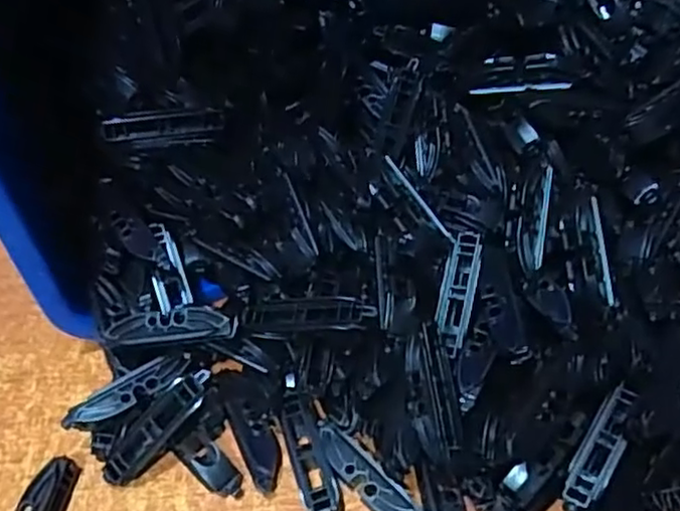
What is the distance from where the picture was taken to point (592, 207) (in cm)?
37.9

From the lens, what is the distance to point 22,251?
0.364 metres

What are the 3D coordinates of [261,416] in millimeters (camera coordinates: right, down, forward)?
(-46, 94, 388)

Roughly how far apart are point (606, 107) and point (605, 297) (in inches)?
4.66

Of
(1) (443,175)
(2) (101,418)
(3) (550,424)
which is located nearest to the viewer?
(3) (550,424)

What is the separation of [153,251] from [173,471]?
12.9 centimetres

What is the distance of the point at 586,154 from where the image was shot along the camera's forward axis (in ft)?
1.320

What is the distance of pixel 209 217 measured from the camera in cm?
40.6

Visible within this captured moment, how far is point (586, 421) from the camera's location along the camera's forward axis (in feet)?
1.163

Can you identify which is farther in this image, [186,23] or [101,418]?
[186,23]

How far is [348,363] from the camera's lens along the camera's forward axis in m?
0.383

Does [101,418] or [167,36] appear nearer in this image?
[101,418]

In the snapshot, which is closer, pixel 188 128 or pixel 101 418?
pixel 101 418

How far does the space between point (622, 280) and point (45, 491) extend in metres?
0.335

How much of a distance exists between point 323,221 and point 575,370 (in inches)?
6.70

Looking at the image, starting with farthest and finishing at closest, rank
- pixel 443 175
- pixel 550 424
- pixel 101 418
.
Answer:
pixel 443 175 → pixel 101 418 → pixel 550 424

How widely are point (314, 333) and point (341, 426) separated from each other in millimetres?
55

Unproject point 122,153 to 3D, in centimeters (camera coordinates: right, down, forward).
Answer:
(-13.7, -6.4, 42.1)

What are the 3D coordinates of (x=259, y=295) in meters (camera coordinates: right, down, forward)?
(-0.049, 0.024, 0.407)

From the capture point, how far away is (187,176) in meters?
0.400

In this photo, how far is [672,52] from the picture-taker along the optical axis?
0.410 metres

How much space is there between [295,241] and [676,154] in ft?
0.797

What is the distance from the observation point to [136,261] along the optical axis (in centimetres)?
41.8
